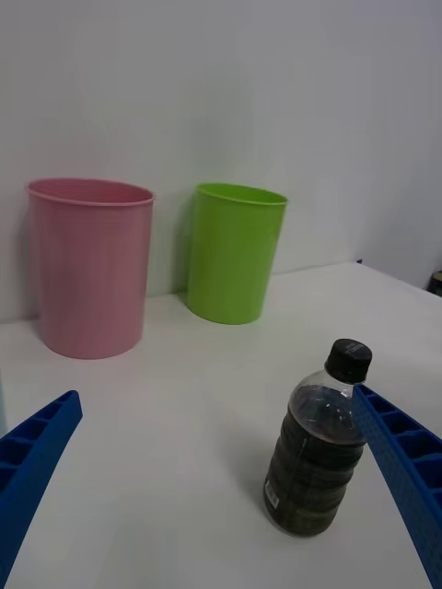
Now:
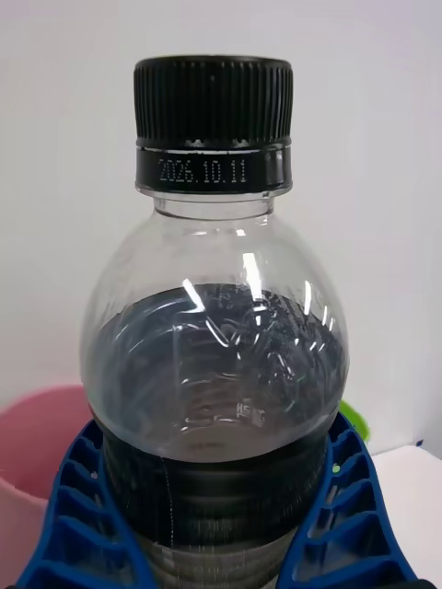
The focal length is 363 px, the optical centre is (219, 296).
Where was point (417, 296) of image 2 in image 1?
[339, 118]
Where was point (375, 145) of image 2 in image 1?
out of view
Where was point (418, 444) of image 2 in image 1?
[358, 262]
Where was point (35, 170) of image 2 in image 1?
out of view
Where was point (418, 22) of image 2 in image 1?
out of view
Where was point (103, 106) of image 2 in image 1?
out of view
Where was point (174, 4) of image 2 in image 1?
out of view
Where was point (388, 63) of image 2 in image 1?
out of view
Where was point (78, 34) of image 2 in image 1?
out of view
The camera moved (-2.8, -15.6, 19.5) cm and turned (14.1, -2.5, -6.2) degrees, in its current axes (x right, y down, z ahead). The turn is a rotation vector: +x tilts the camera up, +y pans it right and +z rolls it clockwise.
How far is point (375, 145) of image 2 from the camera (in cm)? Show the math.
Same point in image 1: out of view, so can't triangulate
Estimated depth ≈ 46.4 cm
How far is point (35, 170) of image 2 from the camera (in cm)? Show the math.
Same point in image 1: out of view, so can't triangulate
Estimated depth ≈ 29.5 cm
